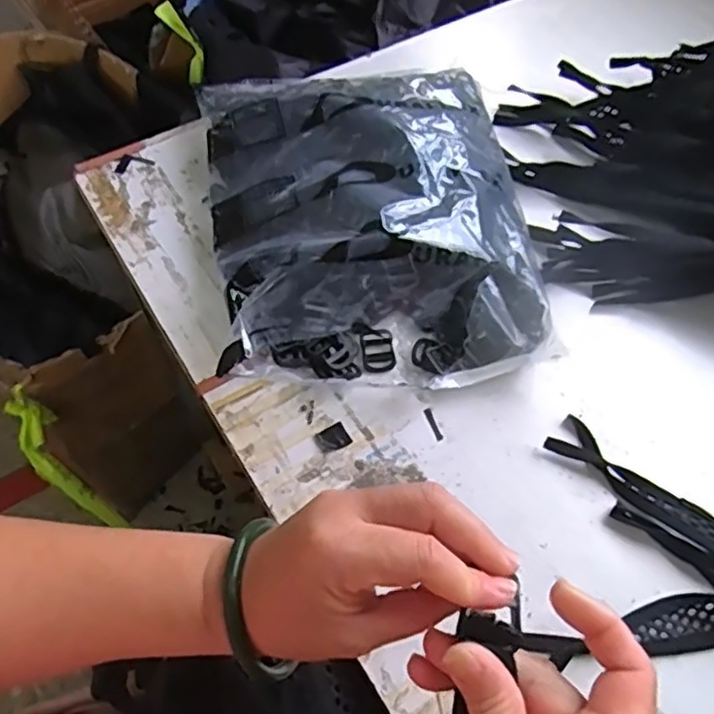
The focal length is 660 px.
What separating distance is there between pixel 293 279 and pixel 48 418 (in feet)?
1.543

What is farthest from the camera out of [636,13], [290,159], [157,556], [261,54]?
[261,54]

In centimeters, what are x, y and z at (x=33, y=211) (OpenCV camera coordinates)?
(-49.7, -22.3, 101.3)

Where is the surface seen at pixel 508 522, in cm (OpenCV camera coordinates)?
(10.9, 12.0, 47.8)

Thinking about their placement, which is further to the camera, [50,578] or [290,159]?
[290,159]

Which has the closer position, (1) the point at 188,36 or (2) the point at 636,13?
(2) the point at 636,13

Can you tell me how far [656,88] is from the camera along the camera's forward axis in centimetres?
63.7

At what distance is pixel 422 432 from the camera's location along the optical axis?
1.655ft

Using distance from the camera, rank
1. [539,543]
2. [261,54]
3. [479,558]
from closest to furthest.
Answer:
[479,558], [539,543], [261,54]

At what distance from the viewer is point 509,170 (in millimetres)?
593

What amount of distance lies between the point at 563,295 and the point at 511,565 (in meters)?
0.334

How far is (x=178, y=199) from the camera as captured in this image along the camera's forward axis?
60.2cm

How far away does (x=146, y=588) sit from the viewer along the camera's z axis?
30.3cm

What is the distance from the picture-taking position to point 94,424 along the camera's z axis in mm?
899

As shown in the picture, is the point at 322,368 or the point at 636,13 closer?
the point at 322,368

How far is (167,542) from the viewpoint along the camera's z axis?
31.8 cm

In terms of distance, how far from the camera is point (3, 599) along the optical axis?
11.68 inches

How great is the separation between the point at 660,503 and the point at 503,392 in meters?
0.137

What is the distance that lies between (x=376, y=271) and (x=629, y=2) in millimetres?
509

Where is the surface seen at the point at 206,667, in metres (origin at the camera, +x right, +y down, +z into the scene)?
(-0.087, 0.180, 0.383)

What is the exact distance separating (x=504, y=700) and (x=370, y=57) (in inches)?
24.82

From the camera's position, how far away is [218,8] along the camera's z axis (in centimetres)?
92.4

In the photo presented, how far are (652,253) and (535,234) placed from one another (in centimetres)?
9.9
